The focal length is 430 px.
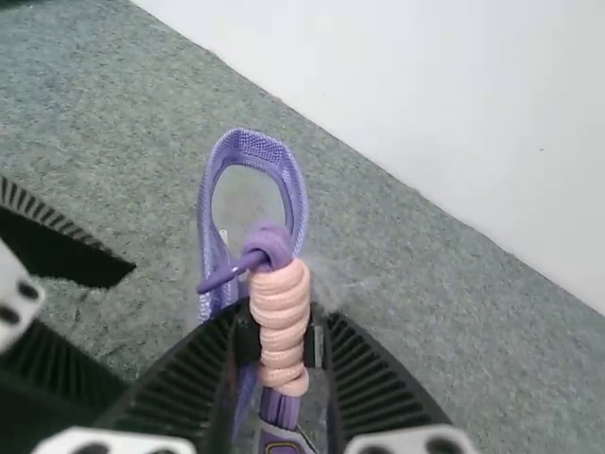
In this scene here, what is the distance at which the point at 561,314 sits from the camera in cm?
51.5

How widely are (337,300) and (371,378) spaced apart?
32.4cm

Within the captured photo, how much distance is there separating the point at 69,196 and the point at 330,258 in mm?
250

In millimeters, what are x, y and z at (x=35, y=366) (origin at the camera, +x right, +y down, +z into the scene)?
(-59, 30, 91)

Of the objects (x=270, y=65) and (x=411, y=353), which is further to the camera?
(x=270, y=65)

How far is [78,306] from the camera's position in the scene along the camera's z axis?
13.03 inches

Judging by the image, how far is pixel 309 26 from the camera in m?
0.485

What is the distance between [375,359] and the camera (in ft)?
0.326

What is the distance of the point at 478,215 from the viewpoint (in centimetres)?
53.8

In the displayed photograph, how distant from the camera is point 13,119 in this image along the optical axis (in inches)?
16.02

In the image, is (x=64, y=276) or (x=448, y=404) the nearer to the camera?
(x=64, y=276)

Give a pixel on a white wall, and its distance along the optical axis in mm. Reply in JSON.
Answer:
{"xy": [454, 105], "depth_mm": 465}

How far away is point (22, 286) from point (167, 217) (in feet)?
1.046

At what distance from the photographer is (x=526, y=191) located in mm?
489

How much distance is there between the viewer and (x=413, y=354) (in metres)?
0.409

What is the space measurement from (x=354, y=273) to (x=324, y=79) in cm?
24.2

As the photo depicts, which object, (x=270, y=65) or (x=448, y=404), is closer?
(x=448, y=404)

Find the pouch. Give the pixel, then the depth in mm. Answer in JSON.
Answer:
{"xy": [285, 170], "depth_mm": 197}

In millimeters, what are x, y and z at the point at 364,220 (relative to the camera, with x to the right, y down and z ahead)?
(61, -8, 490)
